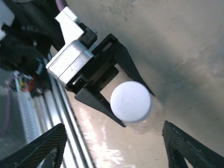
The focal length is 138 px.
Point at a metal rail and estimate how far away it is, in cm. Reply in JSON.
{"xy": [66, 115], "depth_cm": 37.2}
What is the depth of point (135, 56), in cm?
37.6
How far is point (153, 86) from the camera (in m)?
0.334
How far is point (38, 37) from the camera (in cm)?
22.2
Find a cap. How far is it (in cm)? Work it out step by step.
Position in the image: (131, 101)
Edges: (110, 101), (151, 101)
Apparent size = 151 − 110 = 41 px
Physical size ≈ 3.8 cm
Distance from the camera = focal length × physical size / apparent size = 138 × 3.8 / 41 = 12.8 cm
